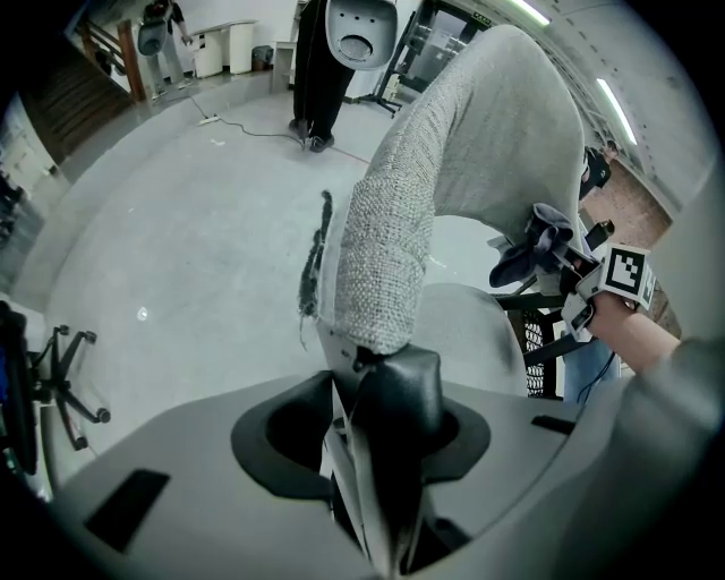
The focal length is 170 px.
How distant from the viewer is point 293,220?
0.816 metres

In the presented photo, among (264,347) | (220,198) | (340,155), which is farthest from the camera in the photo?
(340,155)

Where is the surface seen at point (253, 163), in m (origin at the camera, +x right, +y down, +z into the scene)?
(-0.714, -0.815, 0.868)

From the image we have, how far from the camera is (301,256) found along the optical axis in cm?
76.8

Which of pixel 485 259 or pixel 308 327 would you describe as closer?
pixel 308 327

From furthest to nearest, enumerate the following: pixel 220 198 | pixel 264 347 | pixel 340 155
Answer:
1. pixel 340 155
2. pixel 220 198
3. pixel 264 347

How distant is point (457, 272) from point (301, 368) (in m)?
1.071

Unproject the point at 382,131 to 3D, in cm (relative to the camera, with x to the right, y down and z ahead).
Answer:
(21.1, -167.9, 146.8)

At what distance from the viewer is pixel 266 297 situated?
66.7 cm

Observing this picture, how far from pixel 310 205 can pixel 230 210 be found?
438 millimetres

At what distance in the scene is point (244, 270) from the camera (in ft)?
2.204

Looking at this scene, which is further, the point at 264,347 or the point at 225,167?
the point at 225,167

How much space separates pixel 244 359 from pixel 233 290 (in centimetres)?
29.0

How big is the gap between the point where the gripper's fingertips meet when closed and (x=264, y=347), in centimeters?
65.8

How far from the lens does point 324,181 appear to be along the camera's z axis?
959mm

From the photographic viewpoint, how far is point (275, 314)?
658mm

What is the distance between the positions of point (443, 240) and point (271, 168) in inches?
49.33

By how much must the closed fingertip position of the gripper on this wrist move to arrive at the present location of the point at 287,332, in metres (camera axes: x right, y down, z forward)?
(-0.311, 0.125, 0.540)

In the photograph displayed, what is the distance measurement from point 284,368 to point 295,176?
106.1 centimetres

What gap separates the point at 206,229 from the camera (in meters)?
0.666

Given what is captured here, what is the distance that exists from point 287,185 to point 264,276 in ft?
1.930

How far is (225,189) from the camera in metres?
0.759

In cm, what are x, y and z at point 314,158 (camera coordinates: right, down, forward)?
(-33.7, -91.3, 101.6)

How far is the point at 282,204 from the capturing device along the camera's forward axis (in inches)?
32.59

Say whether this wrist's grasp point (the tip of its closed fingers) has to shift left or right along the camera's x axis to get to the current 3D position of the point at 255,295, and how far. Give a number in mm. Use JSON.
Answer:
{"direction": "left", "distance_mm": 458}

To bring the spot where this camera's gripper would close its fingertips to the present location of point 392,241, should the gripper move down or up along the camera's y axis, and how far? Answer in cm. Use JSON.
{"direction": "up", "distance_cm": 7.1}

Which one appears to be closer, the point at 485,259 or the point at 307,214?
the point at 307,214
